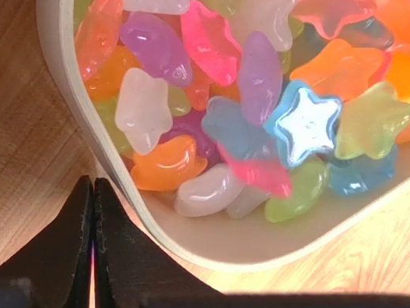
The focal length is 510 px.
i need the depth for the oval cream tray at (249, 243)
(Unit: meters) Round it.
0.14

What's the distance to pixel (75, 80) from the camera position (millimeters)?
100

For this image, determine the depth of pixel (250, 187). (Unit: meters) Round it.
0.14

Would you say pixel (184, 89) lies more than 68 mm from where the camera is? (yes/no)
Yes.

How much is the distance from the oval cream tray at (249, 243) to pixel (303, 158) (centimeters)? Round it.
3

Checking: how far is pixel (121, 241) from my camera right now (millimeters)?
98

